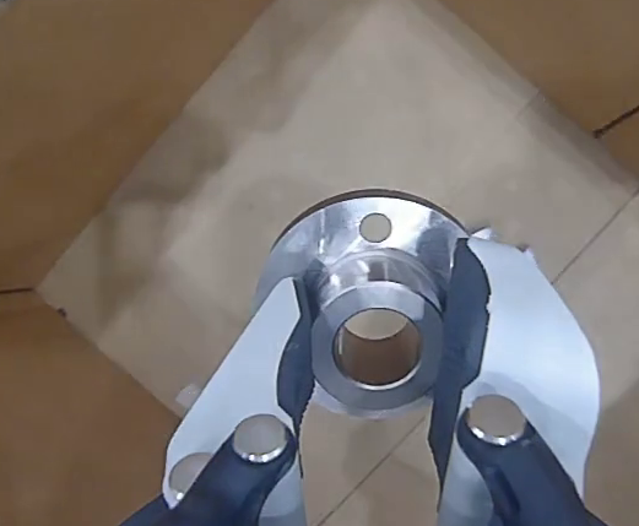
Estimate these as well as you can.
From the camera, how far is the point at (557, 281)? roughly 25.8 cm
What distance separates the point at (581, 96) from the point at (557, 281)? roughly 8.1 cm
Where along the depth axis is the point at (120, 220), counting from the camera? roughly 28.6 cm
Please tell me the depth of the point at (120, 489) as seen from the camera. roughly 21.4 cm
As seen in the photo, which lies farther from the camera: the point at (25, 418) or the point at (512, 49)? the point at (512, 49)
